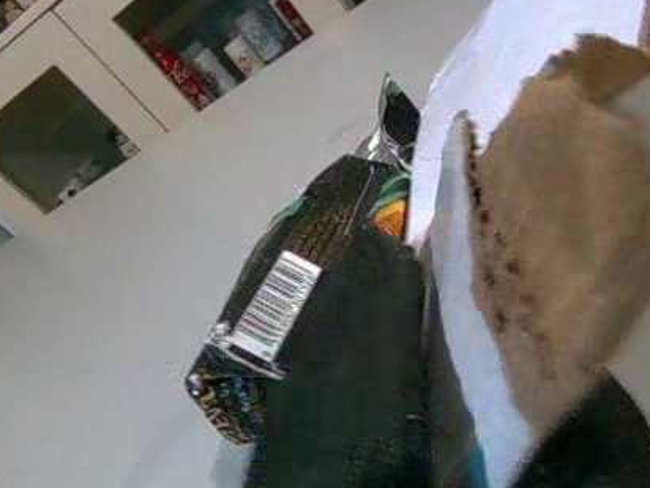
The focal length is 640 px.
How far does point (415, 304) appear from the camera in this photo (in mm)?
73

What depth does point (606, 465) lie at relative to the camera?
0.195 ft

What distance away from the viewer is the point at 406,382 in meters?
0.065

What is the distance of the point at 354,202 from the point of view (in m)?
0.156

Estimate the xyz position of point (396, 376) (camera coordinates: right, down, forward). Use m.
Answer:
(0.007, 0.013, 0.065)

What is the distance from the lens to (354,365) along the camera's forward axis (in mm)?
67

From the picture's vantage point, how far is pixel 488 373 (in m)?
0.065

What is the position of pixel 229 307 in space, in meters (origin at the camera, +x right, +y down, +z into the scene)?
(-0.021, 0.014, 0.147)

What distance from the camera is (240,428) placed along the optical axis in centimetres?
15.4

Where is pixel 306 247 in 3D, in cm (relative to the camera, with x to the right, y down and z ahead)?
(-0.4, 0.1, 14.9)

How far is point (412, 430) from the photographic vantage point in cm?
6.2

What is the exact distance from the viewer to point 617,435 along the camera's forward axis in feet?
0.201
